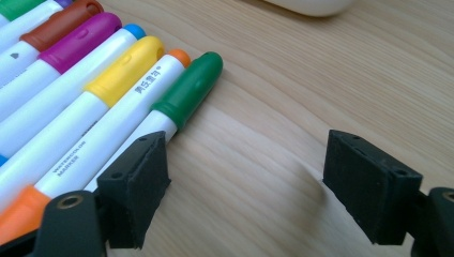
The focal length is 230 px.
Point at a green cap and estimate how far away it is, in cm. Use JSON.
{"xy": [182, 99], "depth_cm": 10.9}
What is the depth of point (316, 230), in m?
0.098
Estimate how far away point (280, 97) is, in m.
0.130
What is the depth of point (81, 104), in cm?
10.3
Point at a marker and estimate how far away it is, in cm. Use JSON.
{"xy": [57, 59], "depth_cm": 11.3}
